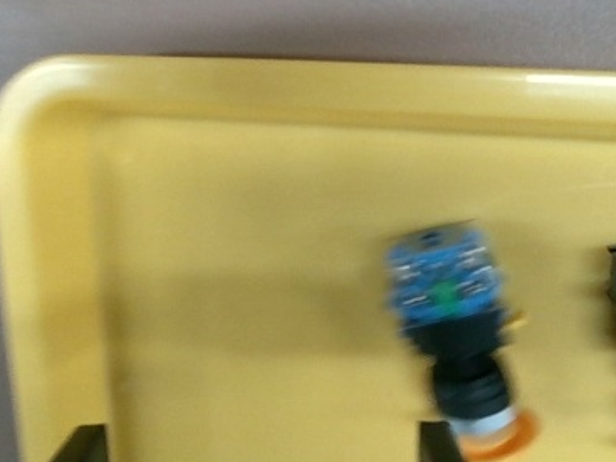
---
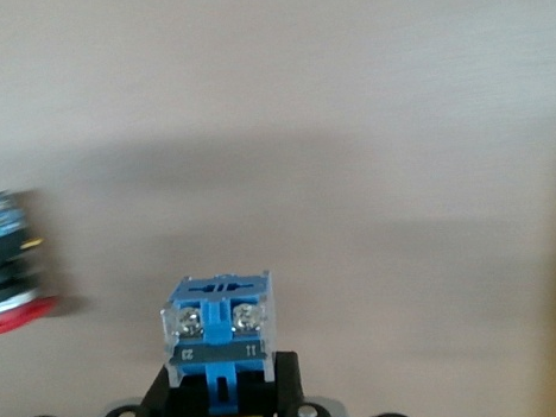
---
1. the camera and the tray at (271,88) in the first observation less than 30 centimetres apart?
Yes
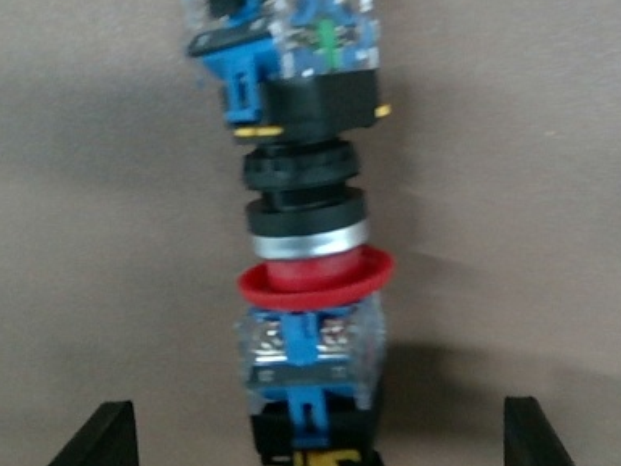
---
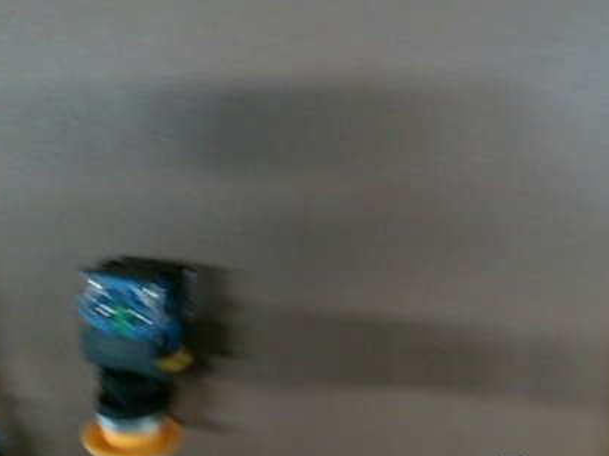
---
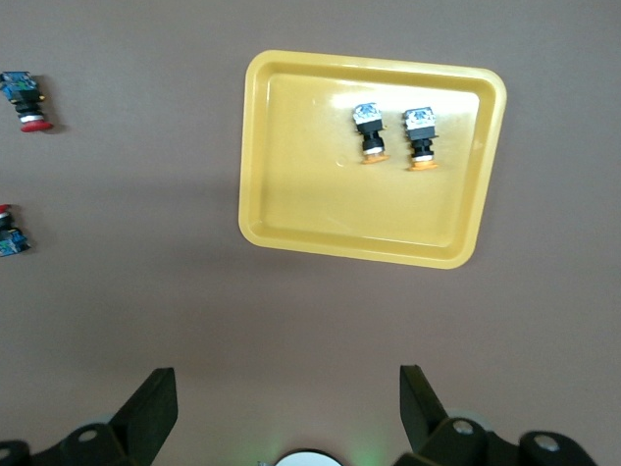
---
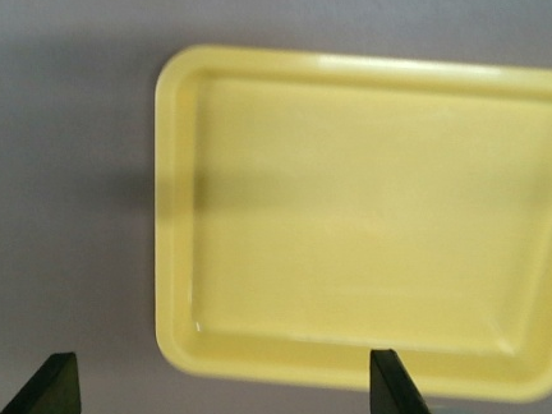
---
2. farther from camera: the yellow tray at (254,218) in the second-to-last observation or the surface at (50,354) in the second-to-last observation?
The surface at (50,354) in the second-to-last observation
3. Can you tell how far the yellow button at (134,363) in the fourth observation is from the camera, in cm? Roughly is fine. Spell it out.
Twenty-three centimetres
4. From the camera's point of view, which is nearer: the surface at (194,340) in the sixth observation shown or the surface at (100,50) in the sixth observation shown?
The surface at (100,50) in the sixth observation shown
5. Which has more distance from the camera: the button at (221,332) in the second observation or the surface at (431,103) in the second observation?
The surface at (431,103) in the second observation
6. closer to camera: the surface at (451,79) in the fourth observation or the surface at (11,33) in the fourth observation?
The surface at (451,79) in the fourth observation
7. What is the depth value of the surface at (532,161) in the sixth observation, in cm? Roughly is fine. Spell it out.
Thirty-seven centimetres
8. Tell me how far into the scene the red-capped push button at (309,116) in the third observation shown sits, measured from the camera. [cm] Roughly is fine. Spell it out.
Thirteen centimetres
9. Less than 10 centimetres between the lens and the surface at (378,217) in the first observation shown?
No
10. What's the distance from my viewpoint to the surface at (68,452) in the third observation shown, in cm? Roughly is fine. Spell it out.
Thirteen centimetres
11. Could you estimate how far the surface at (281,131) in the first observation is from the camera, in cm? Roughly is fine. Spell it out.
Twenty-three centimetres
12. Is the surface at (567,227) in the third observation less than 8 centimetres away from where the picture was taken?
No
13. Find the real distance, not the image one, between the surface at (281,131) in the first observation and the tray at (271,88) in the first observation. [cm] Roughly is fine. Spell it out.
Three centimetres
